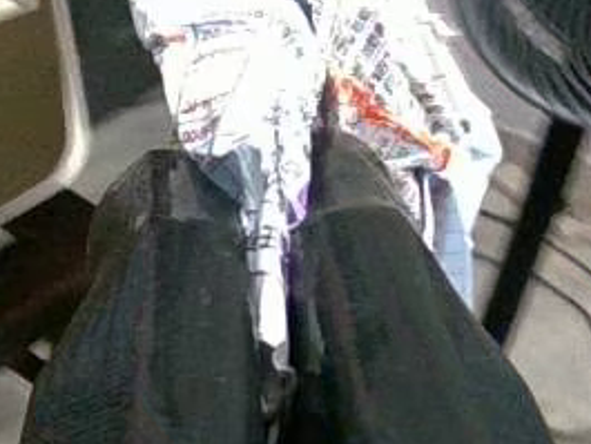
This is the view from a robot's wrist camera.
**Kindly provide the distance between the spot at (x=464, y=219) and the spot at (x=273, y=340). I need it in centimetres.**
Approx. 4.6cm.

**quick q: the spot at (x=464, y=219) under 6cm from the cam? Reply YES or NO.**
NO.

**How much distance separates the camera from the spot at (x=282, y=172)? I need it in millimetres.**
Approx. 82mm.

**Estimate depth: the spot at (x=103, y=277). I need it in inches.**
Approx. 2.8in.

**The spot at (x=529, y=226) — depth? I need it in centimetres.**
Approx. 86.5cm.

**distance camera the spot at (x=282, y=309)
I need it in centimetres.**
Approx. 7.4cm.

